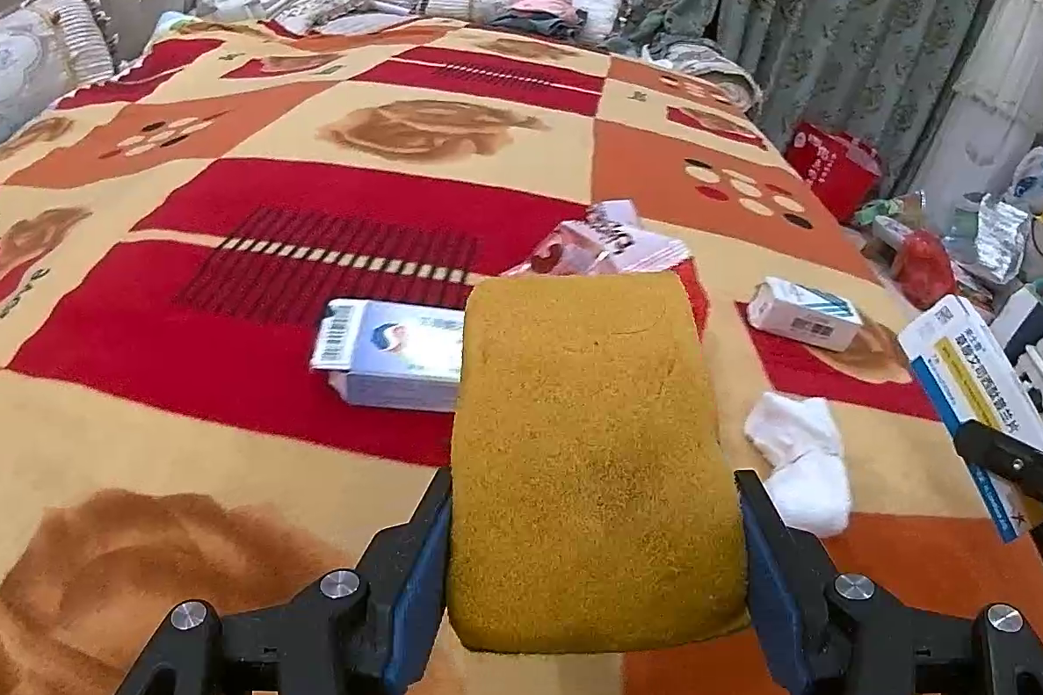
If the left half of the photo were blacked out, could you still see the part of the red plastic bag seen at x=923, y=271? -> yes
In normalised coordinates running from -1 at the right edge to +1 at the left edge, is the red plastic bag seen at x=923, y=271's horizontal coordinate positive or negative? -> negative
